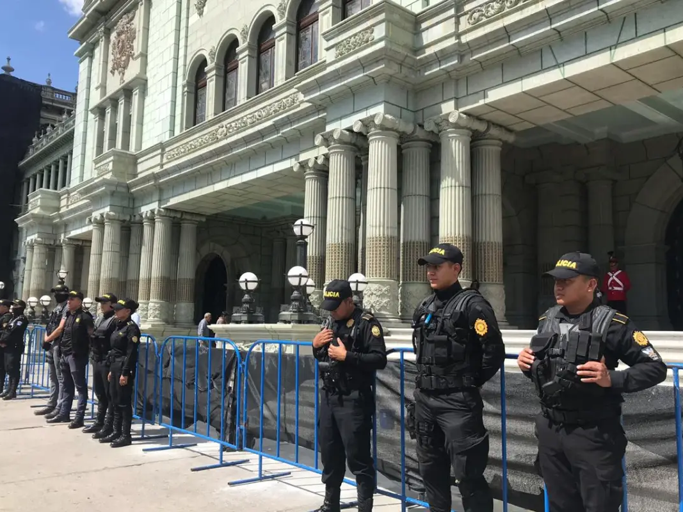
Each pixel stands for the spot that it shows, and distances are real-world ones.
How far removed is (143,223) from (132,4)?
1007 centimetres

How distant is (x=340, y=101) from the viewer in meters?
13.2

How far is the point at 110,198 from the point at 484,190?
15.8 metres

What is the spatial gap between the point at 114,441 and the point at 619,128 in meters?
13.4

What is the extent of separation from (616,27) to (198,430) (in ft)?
29.6

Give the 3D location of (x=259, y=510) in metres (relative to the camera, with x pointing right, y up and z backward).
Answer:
(-0.69, -2.15, -5.03)

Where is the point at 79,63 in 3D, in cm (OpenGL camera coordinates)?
(-1347, 989, -3044)

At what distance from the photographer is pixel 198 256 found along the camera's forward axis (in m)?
25.4

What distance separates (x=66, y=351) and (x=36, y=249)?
81.0 ft

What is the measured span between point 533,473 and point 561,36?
831 centimetres

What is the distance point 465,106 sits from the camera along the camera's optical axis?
38.9 ft

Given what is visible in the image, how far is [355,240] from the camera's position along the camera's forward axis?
13429mm

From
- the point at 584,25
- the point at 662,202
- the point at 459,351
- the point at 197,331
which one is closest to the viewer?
the point at 459,351

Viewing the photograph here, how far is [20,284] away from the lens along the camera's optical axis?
36517 mm

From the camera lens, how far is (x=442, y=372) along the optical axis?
385cm

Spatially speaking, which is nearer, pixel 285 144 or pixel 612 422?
pixel 612 422

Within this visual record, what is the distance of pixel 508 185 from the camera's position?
53.2 ft

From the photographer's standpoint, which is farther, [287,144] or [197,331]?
[197,331]

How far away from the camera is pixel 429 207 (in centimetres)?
1252

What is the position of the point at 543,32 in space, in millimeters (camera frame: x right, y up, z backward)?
(3509, 3872, -10404)

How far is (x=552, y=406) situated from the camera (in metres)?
3.17

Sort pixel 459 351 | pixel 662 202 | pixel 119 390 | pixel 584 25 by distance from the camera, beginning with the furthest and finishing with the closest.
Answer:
pixel 662 202 > pixel 584 25 > pixel 119 390 > pixel 459 351

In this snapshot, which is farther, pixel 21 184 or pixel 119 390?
pixel 21 184
